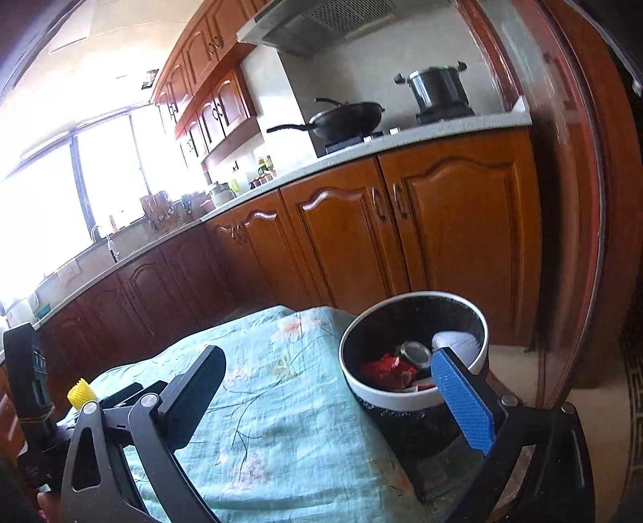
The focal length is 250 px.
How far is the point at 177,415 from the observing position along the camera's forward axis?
0.064m

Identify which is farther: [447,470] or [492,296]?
[492,296]

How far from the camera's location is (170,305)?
1370 millimetres

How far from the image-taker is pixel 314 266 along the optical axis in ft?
3.512

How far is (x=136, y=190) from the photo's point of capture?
1.545m

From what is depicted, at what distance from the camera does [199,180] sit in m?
1.984

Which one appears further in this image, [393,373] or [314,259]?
[314,259]

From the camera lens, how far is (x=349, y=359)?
1.051ft

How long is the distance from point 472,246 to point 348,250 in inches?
17.56

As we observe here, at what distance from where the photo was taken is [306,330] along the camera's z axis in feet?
1.428

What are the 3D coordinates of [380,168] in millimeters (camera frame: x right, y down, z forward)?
(163, -321, 676)

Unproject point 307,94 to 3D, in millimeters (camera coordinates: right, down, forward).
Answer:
(-96, -955, 1041)

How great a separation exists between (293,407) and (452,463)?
0.295 metres

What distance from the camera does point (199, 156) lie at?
1632mm

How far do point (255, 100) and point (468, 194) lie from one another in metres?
1.258

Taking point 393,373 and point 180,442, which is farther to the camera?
point 393,373

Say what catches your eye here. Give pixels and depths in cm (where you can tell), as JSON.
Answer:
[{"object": "white-rimmed trash bin", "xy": [402, 396], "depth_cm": 22.3}, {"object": "red wrapper", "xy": [386, 370], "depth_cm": 31.1}, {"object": "yellow foam net", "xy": [82, 392]}, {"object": "white foam net", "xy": [458, 342]}]

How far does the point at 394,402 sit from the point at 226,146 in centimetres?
191.2
